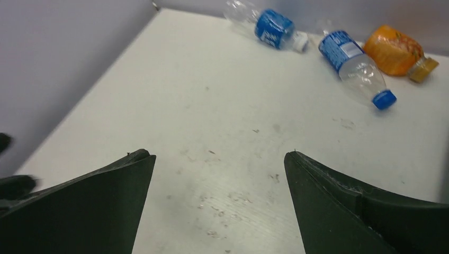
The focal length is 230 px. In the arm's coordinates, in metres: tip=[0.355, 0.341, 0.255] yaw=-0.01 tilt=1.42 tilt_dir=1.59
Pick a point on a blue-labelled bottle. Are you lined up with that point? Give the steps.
Blue-labelled bottle: at (266, 24)
Where the gripper would land if lowered straight down: (255, 219)
Error right in the image ≈ 0.058 m
Error up in the image ≈ 0.386 m
Image right, in the arm's axes = (cos(yaw), sin(yaw)) = (cos(-0.01), sin(-0.01)) = (1.000, -0.010)
Image up, in the arm's axes = (-sin(yaw), cos(yaw)) = (0.010, 1.000)
Move = error right · image right + error up · image up = 0.058 · (1.000, -0.010) + 0.386 · (0.010, 1.000) = (0.062, 0.385) m
Target = tip + move = (0.355, 0.341) + (0.062, 0.385) = (0.417, 0.726) m
Length of the move = √(0.062² + 0.385²) = 0.390 m
Lined up (within 0.02 m)? 0.390 ≥ 0.02, so no
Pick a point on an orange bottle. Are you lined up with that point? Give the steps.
Orange bottle: at (393, 50)
Where the gripper would land if lowered straight down: (255, 219)
Error right in the image ≈ 0.266 m
Error up in the image ≈ 0.258 m
Image right, in the arm's axes = (cos(yaw), sin(yaw)) = (cos(-0.01), sin(-0.01)) = (1.000, -0.010)
Image up, in the arm's axes = (-sin(yaw), cos(yaw)) = (0.010, 1.000)
Move = error right · image right + error up · image up = 0.266 · (1.000, -0.010) + 0.258 · (0.010, 1.000) = (0.269, 0.255) m
Target = tip + move = (0.355, 0.341) + (0.269, 0.255) = (0.624, 0.596) m
Length of the move = √(0.269² + 0.255²) = 0.371 m
Lined up (within 0.02 m)? 0.371 ≥ 0.02, so no
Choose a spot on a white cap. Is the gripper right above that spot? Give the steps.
White cap: at (301, 39)
Where the gripper would land if lowered straight down: (255, 219)
Error right in the image ≈ 0.128 m
Error up in the image ≈ 0.351 m
Image right, in the arm's axes = (cos(yaw), sin(yaw)) = (cos(-0.01), sin(-0.01)) = (1.000, -0.010)
Image up, in the arm's axes = (-sin(yaw), cos(yaw)) = (0.010, 1.000)
Move = error right · image right + error up · image up = 0.128 · (1.000, -0.010) + 0.351 · (0.010, 1.000) = (0.132, 0.350) m
Target = tip + move = (0.355, 0.341) + (0.132, 0.350) = (0.487, 0.691) m
Length of the move = √(0.132² + 0.350²) = 0.374 m
Lined up (within 0.02 m)? 0.374 ≥ 0.02, so no
